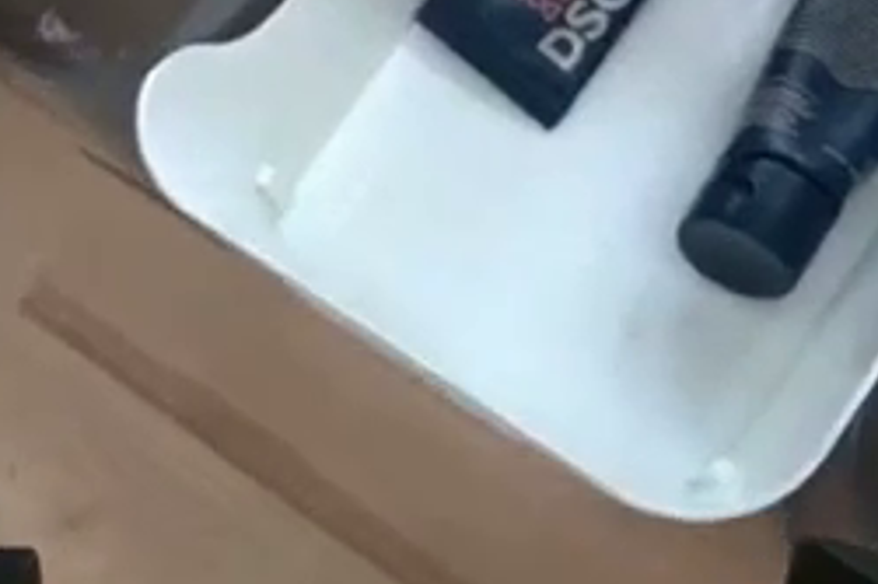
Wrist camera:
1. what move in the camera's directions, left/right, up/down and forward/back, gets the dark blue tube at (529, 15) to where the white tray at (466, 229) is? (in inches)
0.6 in to the left / 2.0 in down / 0.1 in forward
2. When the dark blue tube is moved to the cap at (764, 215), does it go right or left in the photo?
right
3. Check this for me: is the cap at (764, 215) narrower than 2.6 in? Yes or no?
yes
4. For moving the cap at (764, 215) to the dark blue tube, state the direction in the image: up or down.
up
